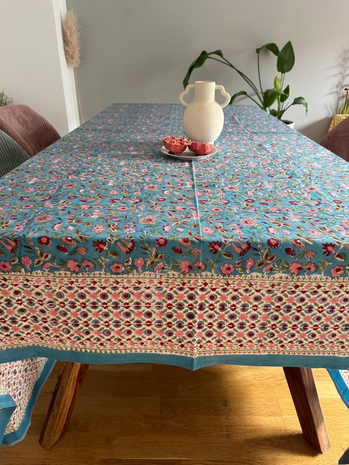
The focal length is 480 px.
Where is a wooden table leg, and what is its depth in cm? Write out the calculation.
Pixel: (63, 402)
Opposite edges: (45, 448), (76, 363)
Size in pixels = √((76 − 45)² + (448 − 363)²) = 90 px
Physical size ≈ 30.8 cm
Distance from the camera = focal length × physical size / size in pixels = 480 × 30.8 / 90 = 164.3 cm
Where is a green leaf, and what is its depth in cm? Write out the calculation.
Pixel: (199, 63)
Opposite edges: (183, 80), (221, 50)
Size in pixels = √((221 − 183)² + (80 − 50)²) = 48 px
Physical size ≈ 34.1 cm
Distance from the camera = focal length × physical size / size in pixels = 480 × 34.1 / 48 = 341.0 cm
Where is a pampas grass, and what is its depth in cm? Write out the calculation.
Pixel: (72, 47)
Opposite edges: (68, 11), (83, 122)
Size in pixels = √((83 − 68)² + (122 − 11)²) = 112 px
Physical size ≈ 77.2 cm
Distance from the camera = focal length × physical size / size in pixels = 480 × 77.2 / 112 = 330.9 cm
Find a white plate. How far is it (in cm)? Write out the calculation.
Pixel: (188, 154)
Opposite edges: (162, 152), (216, 153)
Size in pixels = √((216 − 162)² + (153 − 152)²) = 54 px
Physical size ≈ 20.1 cm
Distance from the camera = focal length × physical size / size in pixels = 480 × 20.1 / 54 = 178.7 cm
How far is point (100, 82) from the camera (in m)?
3.73
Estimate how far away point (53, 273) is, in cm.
133.8
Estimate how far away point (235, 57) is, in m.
3.66
